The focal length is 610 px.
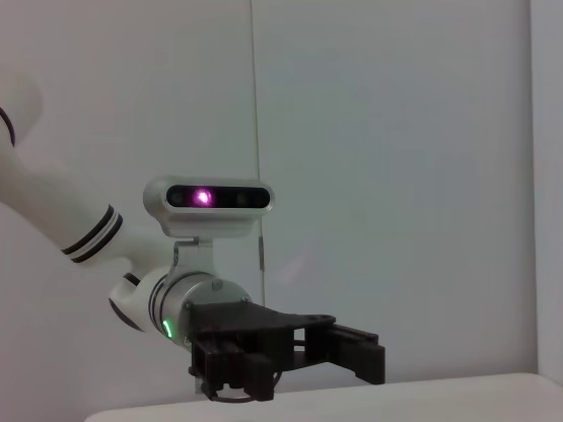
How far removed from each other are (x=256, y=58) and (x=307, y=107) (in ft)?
0.28

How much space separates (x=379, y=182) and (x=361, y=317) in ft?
0.58

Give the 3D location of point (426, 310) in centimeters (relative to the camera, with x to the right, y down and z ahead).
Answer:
(19.2, 13.2, 81.1)

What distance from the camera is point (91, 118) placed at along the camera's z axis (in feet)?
2.39

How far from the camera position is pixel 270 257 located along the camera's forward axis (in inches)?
30.45

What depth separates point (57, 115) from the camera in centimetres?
72.5

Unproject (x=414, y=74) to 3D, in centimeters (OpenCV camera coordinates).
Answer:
(16.7, -17.2, 77.5)

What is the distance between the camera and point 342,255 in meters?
0.79

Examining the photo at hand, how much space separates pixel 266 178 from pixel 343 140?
10.8 cm

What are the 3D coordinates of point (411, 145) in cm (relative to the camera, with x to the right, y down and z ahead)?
(16.6, -8.4, 78.5)

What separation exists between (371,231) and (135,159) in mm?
308

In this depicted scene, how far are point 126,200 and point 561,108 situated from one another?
534mm

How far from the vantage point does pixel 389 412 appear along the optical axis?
2.338 feet

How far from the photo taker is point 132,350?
756 millimetres

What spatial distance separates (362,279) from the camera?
2.604 ft

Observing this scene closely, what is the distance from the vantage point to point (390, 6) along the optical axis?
0.76 meters

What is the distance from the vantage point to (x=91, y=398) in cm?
75.2

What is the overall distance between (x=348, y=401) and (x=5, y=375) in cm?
40.9
